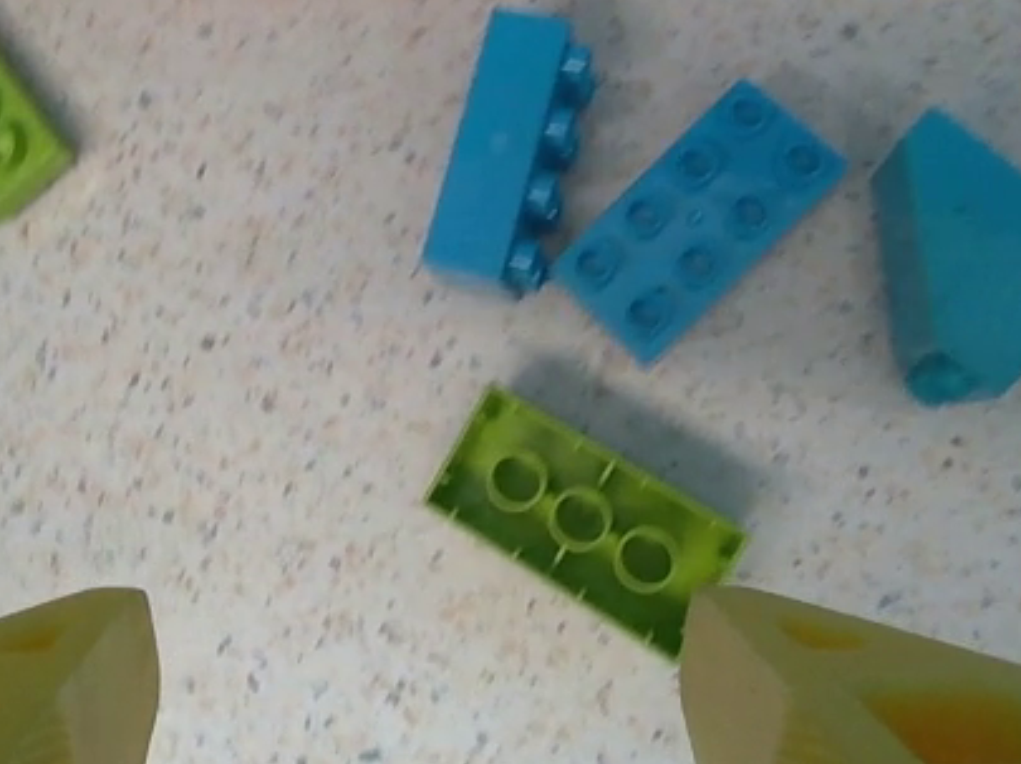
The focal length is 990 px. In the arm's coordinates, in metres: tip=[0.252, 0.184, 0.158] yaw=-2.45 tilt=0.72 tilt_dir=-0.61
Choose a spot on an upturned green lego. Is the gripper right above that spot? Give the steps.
Upturned green lego: pixel (583, 518)
Going straight down, the gripper lands at: (552, 558)
Offset right in the picture ≈ 0.007 m
Offset up in the picture ≈ 0.008 m
Picture right, in the arm's axes = (cos(yaw), sin(yaw)) = (cos(-2.45), sin(-2.45)) = (-0.770, -0.638)
Picture up, in the arm's axes = (-sin(yaw), cos(yaw)) = (0.638, -0.770)
Move = offset right × picture right + offset up × picture up = 0.007 × (-0.770, -0.638) + 0.008 × (0.638, -0.770) = (0.000, -0.011) m
Goal = tip + move = (0.252, 0.184) + (0.000, -0.011) = (0.252, 0.173) m
Distance to move = √(0.000² + (-0.011)²) = 0.011 m
Lined up (within 0.02 m)? 0.011 < 0.02, so yes
